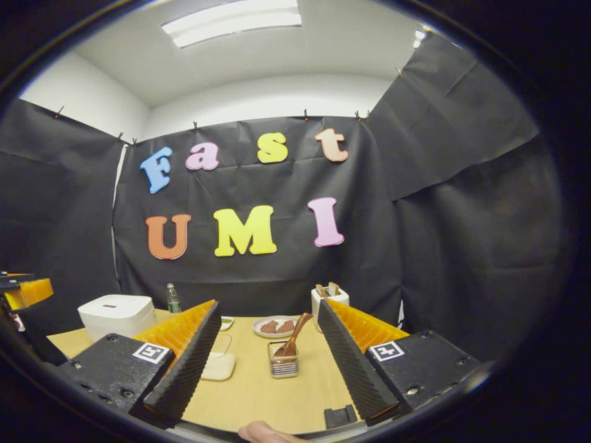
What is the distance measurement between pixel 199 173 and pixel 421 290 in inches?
61.79

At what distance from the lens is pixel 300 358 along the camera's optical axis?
0.467 m

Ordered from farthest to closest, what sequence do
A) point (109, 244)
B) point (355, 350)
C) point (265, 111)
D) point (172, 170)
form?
point (265, 111), point (172, 170), point (109, 244), point (355, 350)

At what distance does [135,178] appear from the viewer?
105.2cm

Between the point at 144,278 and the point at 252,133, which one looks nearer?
the point at 144,278

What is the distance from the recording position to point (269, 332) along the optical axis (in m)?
0.668

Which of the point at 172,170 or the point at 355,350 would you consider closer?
the point at 355,350

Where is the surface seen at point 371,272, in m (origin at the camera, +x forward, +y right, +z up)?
(1.077, 0.463, -0.339)

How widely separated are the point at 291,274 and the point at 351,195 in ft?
2.079

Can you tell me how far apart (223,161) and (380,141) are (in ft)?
3.592

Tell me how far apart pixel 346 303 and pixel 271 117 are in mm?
1435

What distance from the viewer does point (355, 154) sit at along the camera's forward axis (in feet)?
3.983

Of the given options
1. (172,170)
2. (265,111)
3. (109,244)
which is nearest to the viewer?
(109,244)

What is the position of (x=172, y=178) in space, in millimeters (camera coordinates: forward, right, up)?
(1109, -822, 344)

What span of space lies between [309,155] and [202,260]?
100.7cm

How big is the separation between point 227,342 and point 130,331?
0.365 m

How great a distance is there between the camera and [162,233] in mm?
1023

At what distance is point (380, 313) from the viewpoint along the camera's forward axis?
1.031 m

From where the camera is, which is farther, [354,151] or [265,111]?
[265,111]

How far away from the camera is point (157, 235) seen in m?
1.012

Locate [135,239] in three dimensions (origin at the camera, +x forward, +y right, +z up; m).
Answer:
(0.974, -1.041, -0.129)

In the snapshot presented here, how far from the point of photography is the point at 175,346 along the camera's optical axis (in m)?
0.073

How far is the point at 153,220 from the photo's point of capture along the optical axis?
1026 mm
